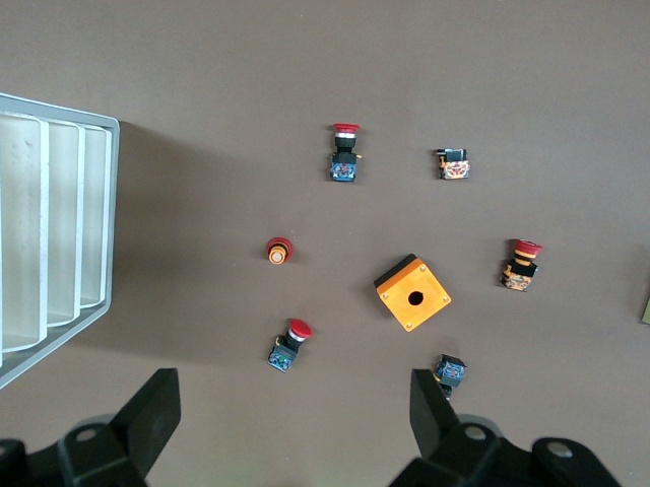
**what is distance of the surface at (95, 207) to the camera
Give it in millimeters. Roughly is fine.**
533

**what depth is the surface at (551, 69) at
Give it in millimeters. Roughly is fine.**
553

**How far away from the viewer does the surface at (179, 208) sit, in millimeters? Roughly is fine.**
576

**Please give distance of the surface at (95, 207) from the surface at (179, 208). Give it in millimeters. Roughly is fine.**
107

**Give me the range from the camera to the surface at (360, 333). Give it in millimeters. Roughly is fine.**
631

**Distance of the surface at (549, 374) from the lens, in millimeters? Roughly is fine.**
662

